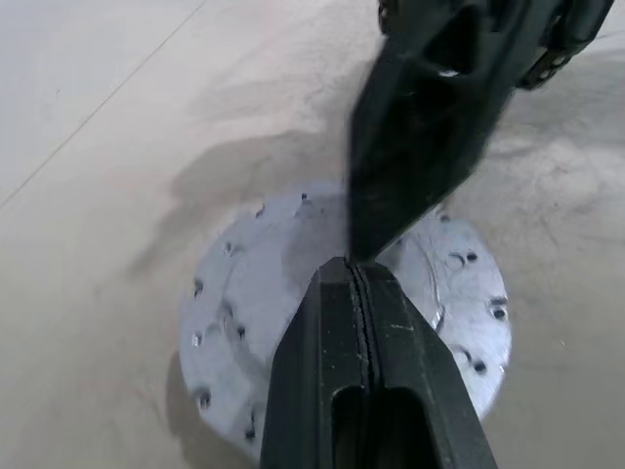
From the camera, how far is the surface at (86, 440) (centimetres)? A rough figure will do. Close to 12 centimetres.
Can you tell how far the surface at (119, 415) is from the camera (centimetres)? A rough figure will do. Close to 13 centimetres.
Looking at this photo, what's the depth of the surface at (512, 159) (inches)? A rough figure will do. Around 6 inches.
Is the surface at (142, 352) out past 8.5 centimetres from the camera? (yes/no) yes
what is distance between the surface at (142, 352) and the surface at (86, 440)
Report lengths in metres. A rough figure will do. Roughly 0.03 metres.
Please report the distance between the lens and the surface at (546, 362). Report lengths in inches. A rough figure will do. 4 inches from the camera.
